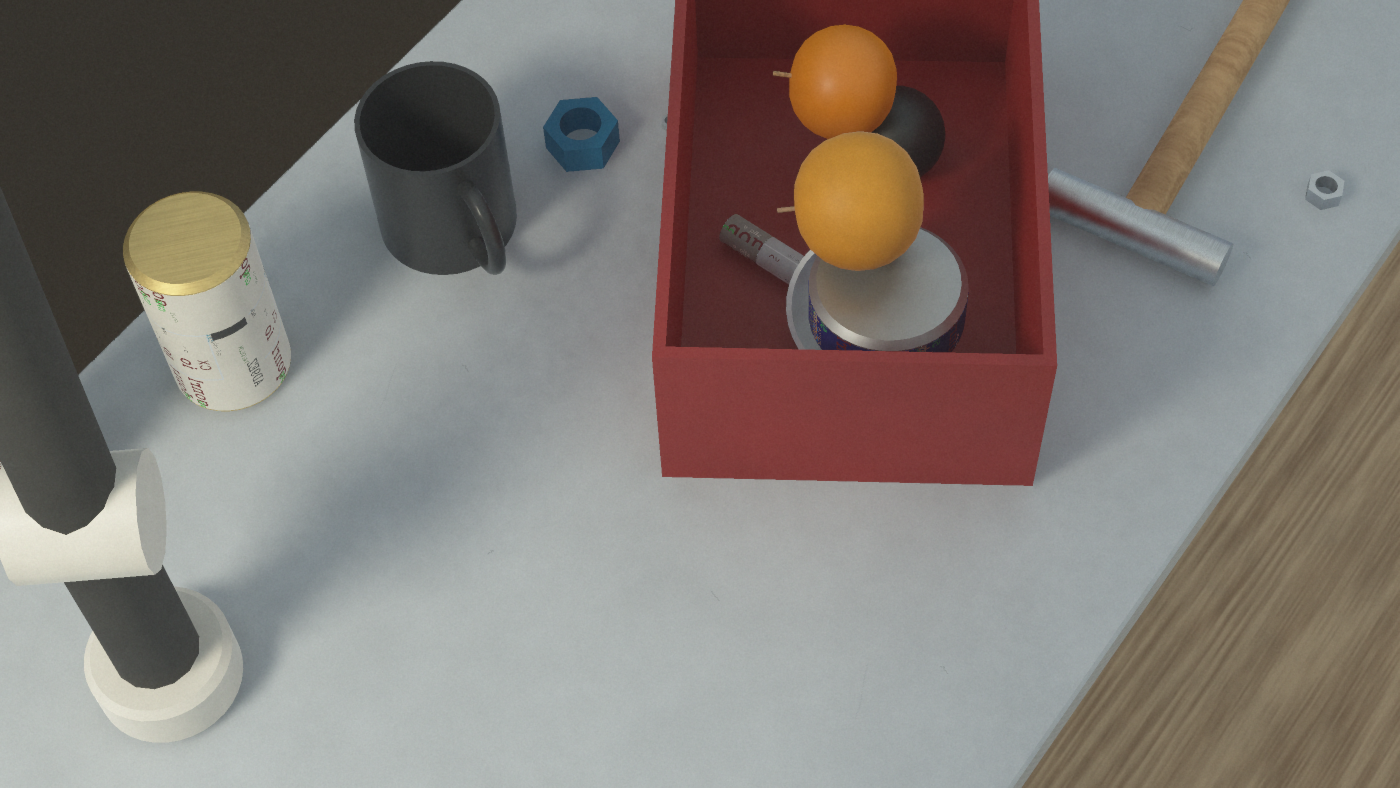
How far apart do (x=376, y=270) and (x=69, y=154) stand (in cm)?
47.0

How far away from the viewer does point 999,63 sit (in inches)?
52.60

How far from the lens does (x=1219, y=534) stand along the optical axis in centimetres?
199.5

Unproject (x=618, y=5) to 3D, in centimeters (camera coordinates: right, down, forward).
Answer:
(-5.1, -24.2, 137.3)

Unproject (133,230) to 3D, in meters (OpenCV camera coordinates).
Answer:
(-0.293, -0.085, 1.139)

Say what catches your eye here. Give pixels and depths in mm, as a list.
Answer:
- nut (578, 119): 1314 mm
- can (208, 300): 1131 mm

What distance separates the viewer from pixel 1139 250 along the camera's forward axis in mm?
1249

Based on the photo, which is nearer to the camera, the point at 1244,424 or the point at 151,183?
the point at 1244,424

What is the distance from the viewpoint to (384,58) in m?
1.928

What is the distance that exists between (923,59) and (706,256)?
7.67 inches

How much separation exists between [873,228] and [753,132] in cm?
21.4

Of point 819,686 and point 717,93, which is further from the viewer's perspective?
point 717,93

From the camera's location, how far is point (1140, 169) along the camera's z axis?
1.295m

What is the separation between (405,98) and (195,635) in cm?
33.4

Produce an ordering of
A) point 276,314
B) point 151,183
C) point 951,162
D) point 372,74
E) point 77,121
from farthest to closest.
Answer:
point 372,74 → point 151,183 → point 77,121 → point 951,162 → point 276,314

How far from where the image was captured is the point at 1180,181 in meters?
1.266

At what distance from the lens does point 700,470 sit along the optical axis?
3.891 ft

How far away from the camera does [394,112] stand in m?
1.251
